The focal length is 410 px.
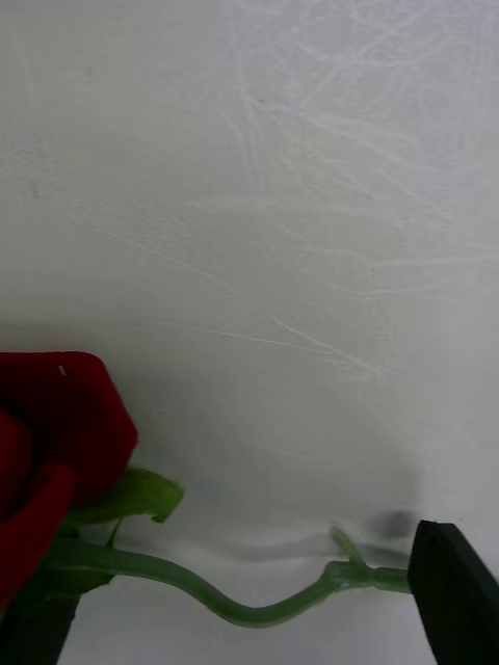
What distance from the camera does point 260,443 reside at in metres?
0.10

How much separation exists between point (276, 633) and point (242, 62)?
0.464 feet

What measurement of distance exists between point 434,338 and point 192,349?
0.06 m

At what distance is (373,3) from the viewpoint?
0.08 m

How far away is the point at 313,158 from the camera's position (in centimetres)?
8.4

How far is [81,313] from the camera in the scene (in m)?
0.09

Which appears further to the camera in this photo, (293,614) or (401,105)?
(293,614)

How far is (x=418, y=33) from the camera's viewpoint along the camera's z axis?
8.0cm

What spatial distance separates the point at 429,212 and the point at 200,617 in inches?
4.66

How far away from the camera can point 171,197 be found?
0.08m

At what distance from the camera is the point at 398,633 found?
0.12 m

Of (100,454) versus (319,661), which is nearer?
(100,454)

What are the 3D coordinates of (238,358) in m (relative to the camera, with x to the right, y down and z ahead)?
(-0.002, 0.006, 0.092)

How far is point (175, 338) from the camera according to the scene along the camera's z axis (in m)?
0.09

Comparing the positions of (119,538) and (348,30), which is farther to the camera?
(119,538)

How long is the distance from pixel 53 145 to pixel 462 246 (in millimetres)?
89

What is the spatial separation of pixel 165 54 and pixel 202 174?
0.02 m

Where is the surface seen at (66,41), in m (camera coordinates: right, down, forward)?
(-0.033, -0.054, 0.074)

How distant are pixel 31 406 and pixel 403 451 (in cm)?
9.1

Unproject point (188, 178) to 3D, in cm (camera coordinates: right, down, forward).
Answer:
(-1.2, -3.1, 8.2)

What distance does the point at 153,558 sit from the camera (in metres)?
0.10
